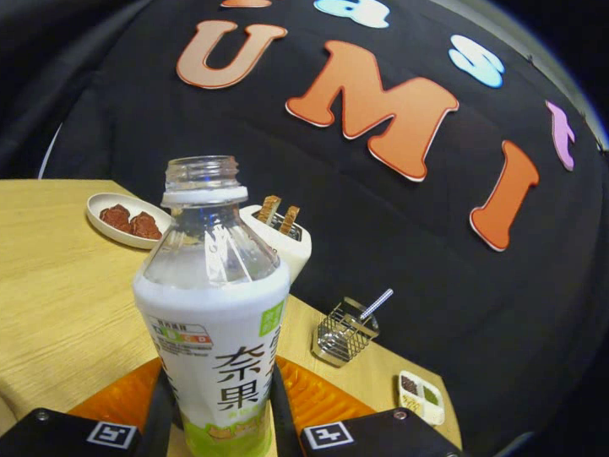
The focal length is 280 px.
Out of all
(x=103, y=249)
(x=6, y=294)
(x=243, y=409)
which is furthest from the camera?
(x=103, y=249)

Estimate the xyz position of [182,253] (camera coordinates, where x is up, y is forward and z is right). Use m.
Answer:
(-0.009, 0.081, -0.038)

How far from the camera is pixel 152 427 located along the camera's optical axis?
61 millimetres

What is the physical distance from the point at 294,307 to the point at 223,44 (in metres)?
0.780

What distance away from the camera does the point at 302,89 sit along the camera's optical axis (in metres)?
0.561

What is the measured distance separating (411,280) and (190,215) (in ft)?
1.886

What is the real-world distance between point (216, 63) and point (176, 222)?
2.377ft

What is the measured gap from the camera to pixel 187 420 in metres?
0.098

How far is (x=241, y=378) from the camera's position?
0.089 meters

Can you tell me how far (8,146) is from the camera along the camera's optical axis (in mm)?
457

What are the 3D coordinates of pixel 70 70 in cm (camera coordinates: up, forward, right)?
(65.2, 52.1, -70.0)

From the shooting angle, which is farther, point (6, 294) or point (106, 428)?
point (6, 294)

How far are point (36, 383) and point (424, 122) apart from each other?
0.780 m

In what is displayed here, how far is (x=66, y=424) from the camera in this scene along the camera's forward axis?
40 mm

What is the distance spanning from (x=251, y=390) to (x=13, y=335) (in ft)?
0.864

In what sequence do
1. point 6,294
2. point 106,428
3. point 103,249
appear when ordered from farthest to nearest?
point 103,249
point 6,294
point 106,428

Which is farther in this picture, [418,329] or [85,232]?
[418,329]

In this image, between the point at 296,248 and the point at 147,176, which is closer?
the point at 296,248

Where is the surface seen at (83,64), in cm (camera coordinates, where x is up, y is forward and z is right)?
(69.0, 55.3, -67.5)

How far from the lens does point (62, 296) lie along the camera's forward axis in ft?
0.733

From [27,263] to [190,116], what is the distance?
54.7 cm

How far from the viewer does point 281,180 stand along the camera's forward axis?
0.586 m

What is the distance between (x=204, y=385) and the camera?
0.085 metres
